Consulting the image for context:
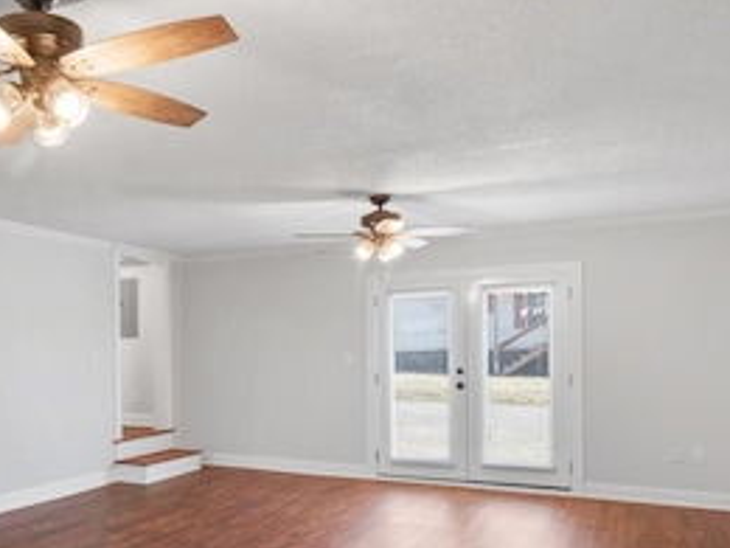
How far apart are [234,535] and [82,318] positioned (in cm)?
297

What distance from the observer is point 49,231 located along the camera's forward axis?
20.7 ft

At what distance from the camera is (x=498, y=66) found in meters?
3.22

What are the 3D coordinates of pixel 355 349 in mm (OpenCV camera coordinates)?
(-192, 842, 7835)

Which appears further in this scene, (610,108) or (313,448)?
(313,448)

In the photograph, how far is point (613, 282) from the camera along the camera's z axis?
23.7ft

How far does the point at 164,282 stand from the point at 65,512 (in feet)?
11.2

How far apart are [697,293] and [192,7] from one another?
5.74 m

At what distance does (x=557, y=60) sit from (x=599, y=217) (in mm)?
4075

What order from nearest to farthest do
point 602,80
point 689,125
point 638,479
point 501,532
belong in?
point 602,80 → point 689,125 → point 501,532 → point 638,479

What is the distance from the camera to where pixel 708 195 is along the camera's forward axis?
248 inches

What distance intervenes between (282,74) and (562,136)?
185 cm

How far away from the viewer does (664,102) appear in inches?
154

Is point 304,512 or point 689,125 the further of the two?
point 304,512

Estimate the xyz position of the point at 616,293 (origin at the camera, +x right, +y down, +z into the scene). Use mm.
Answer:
(2052, 248, 7200)

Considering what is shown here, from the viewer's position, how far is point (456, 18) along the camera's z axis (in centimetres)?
273

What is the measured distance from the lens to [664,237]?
715cm

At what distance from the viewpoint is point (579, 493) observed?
23.3ft

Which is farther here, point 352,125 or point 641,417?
point 641,417

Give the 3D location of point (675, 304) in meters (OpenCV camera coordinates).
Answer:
(2.46, 0.34, 7.05)

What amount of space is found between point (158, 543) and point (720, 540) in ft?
12.9

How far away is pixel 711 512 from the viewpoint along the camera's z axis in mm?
6607

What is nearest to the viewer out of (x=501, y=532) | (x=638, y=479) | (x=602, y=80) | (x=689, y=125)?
(x=602, y=80)
